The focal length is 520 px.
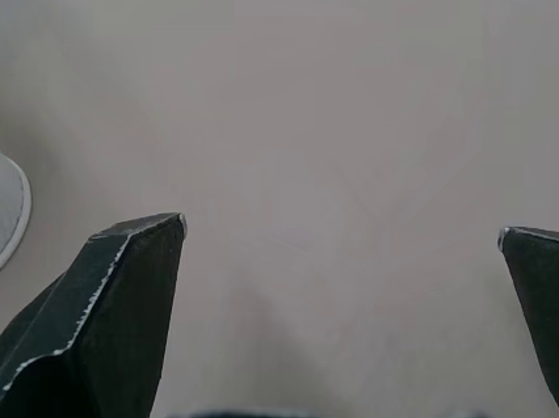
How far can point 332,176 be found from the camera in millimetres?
177

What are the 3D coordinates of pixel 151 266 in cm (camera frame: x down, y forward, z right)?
(0.9, 8.2, -2.0)

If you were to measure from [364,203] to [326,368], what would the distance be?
0.056 m

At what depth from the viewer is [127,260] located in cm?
7.2

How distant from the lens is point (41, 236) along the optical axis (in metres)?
0.183

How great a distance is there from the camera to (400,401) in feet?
0.418

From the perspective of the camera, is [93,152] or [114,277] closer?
[114,277]

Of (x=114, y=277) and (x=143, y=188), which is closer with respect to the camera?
(x=114, y=277)

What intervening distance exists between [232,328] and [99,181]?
0.084m

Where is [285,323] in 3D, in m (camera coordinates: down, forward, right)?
(0.032, 0.145, 0.002)

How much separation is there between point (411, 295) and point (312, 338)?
0.099ft

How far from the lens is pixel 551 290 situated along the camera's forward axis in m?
0.083

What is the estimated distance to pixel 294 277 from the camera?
0.154 metres

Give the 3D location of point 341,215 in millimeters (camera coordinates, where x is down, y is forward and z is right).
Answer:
(2, 166, 20)

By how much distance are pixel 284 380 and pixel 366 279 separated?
0.037 m

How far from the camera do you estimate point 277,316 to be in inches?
5.77

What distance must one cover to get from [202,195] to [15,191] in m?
0.068

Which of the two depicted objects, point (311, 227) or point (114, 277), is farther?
point (311, 227)

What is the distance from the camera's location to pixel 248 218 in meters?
0.170

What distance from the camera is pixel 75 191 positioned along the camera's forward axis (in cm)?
19.3
